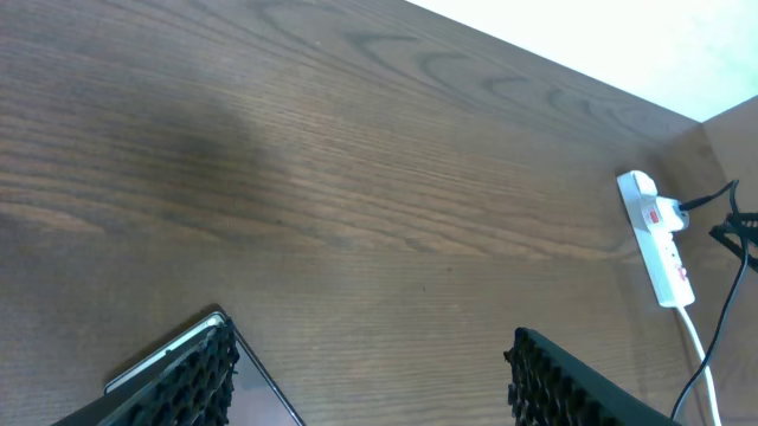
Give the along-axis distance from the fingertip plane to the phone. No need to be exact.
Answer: 11 centimetres.
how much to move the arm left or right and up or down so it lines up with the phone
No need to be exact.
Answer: 8 centimetres left; 17 centimetres down.
